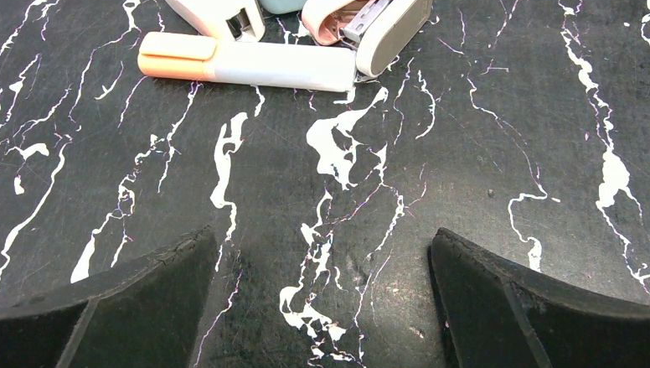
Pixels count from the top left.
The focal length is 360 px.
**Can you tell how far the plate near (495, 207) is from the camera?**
I don't see any plate in this image.

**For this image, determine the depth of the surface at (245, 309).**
The depth is 15 centimetres.

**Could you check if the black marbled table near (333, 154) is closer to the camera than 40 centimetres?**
yep

